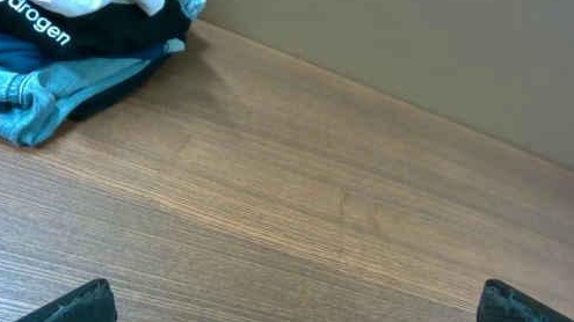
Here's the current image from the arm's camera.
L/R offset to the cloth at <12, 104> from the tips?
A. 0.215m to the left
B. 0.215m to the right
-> A.
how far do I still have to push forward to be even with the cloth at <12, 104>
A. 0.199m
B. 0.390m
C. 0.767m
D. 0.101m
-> A.
